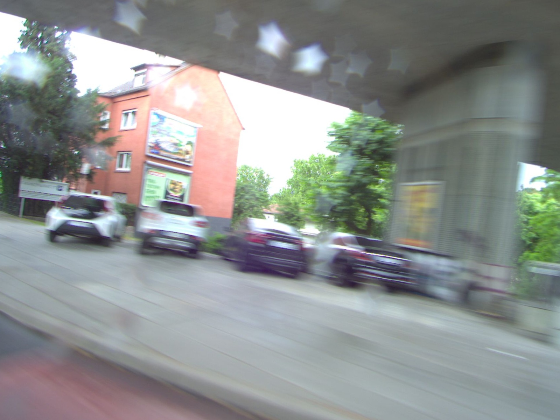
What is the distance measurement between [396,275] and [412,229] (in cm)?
220

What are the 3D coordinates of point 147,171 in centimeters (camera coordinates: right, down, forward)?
(-859, -240, 2201)

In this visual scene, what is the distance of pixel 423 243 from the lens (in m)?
9.90

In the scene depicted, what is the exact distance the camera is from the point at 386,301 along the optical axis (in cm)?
805

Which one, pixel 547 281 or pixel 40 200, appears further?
pixel 40 200

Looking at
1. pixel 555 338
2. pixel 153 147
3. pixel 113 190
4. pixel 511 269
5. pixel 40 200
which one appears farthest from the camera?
pixel 113 190

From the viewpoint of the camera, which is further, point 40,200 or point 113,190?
point 113,190

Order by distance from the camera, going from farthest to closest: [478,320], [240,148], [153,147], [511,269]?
1. [240,148]
2. [153,147]
3. [511,269]
4. [478,320]

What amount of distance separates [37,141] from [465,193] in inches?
743

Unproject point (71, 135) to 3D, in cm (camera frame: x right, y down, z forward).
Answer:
(-1114, -382, 1790)

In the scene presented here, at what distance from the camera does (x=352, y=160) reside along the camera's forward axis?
24541mm

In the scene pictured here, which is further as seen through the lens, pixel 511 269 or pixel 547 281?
pixel 511 269

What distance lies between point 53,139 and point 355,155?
679 inches

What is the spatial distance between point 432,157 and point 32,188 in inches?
729

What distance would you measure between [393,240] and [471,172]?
3217 millimetres

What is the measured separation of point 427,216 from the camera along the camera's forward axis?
32.6 feet

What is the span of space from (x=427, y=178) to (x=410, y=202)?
32.6 inches

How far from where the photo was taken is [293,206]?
114ft

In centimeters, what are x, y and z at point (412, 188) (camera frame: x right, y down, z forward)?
(396, -62, 1065)

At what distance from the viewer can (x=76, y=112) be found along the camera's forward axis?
1655 cm

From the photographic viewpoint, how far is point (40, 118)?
1640 cm

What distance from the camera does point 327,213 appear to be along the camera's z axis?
2148 centimetres

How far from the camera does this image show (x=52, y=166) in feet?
59.0
